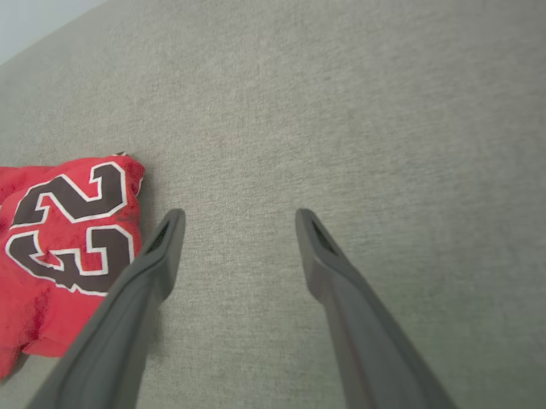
[request] Find the depth of the spot at pixel [529, 166]. Roughly is fine. Write numbers in words.
[reply] Fifteen centimetres.
[request] Please tell me the depth of the spot at pixel [322, 213] as seen from the camera. Roughly is fine. Write numbers in words.
[reply] Sixteen centimetres.
[request] Does the spot at pixel [138, 239] lie beyond 7 centimetres of the camera? Write 1 for yes and 0 for no.
[reply] 1
[request] Which has the larger distance to the camera, the spot at pixel [379, 216] or the spot at pixel [342, 351]?
[reply] The spot at pixel [379, 216].
[request] What distance separates the spot at pixel [529, 166] from the spot at pixel [379, 216]? Roughly is fine. Write numbers in words.
[reply] Seven centimetres.
[request] Is the spot at pixel [276, 229] in excess of 10 centimetres from the lens? Write 1 for yes and 0 for no.
[reply] 1
[request] I want to know how far the spot at pixel [67, 304] is from the camera. Roughly is fine. Write numbers in words.
[reply] Seventeen centimetres.
